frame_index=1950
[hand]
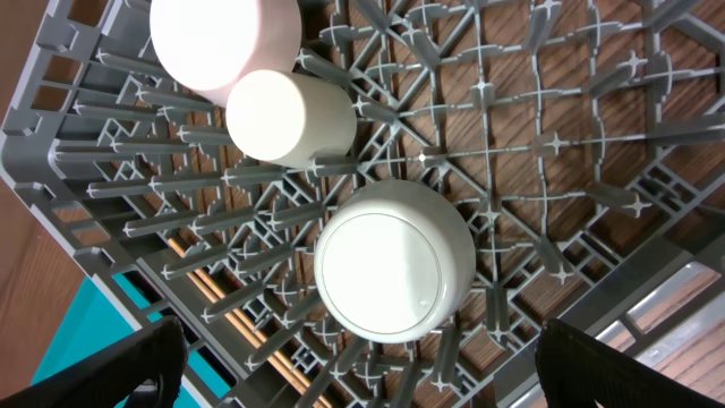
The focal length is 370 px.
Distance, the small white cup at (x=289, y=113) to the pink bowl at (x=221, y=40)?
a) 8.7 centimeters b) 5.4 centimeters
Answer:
a) 8.7 centimeters
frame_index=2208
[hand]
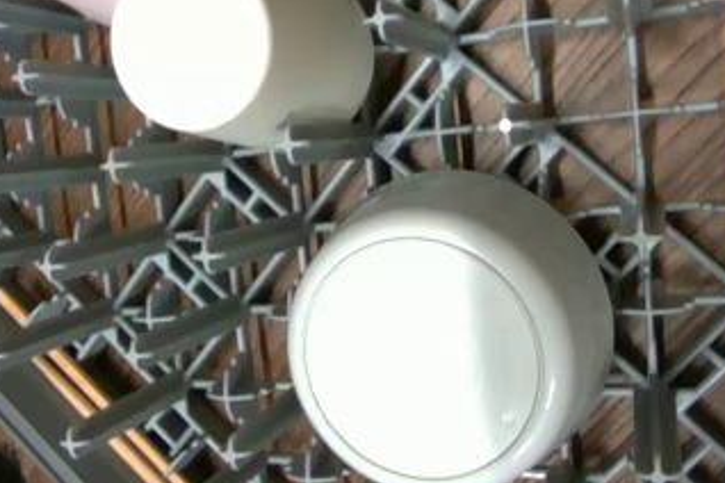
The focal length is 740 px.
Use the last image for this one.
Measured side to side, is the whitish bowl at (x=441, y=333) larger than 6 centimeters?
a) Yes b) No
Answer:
a) Yes
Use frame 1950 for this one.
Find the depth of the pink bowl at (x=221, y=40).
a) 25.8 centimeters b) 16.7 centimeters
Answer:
a) 25.8 centimeters
